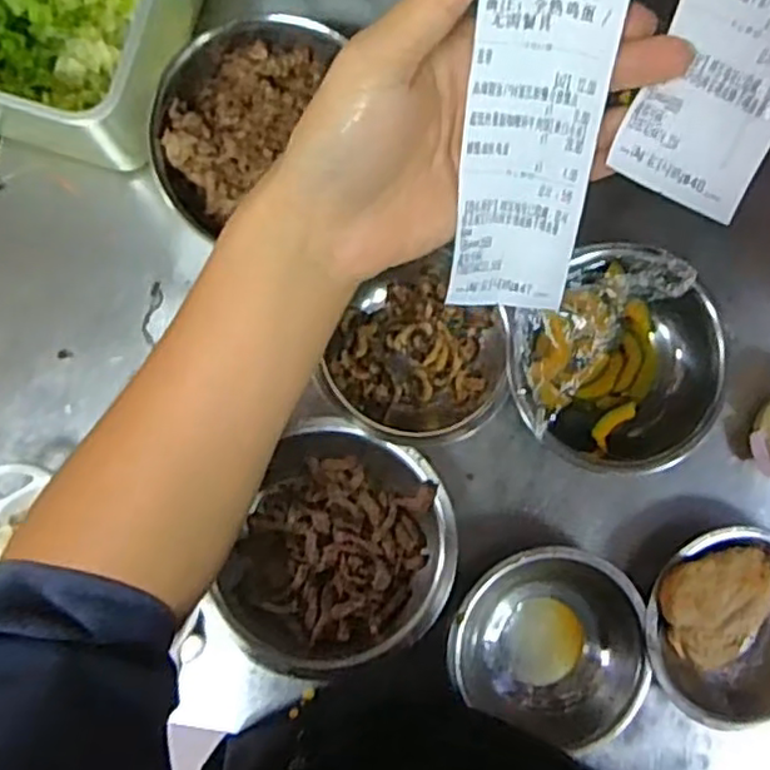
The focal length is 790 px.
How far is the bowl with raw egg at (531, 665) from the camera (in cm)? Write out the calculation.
Endpoints: (570, 546), (570, 753)
Actual span: about 17.5 cm
Apparent span = 753 - 546 = 207 px
Distance from the camera = focal length * actual span / apparent span = 790 * 17.5 / 207 = 66.8 cm
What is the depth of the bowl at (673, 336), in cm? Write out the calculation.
Endpoints: (614, 242), (614, 473)
Actual span: about 20.0 cm
Apparent span = 473 - 242 = 231 px
Distance from the camera = focal length * actual span / apparent span = 790 * 20.0 / 231 = 68.4 cm
